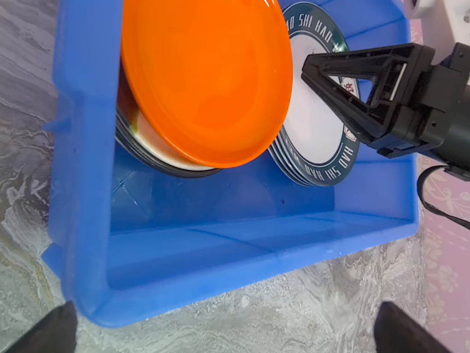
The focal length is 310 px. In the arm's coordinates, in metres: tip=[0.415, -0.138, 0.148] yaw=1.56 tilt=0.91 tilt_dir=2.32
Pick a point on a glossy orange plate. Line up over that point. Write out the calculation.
Glossy orange plate: at (202, 48)
Where the gripper would land: (157, 290)
Error right in the picture ≈ 0.066 m
Error up in the picture ≈ 0.126 m
Picture right, in the arm's axes = (cos(yaw), sin(yaw)) = (cos(1.56), sin(1.56)) = (0.011, 1.000)
Picture up, in the arm's axes = (-sin(yaw), cos(yaw)) = (-1.000, 0.011)
Move = error right × picture right + error up × picture up = 0.066 × (0.011, 1.000) + 0.126 × (-1.000, 0.011) = (-0.125, 0.067) m
New position = tip + move = (0.415, -0.138) + (-0.125, 0.067) = (0.290, -0.071) m
Length of the move = √((-0.125)² + 0.067²) = 0.142 m
Already lined up (within 0.02 m)? 0.142 ≥ 0.02, so no
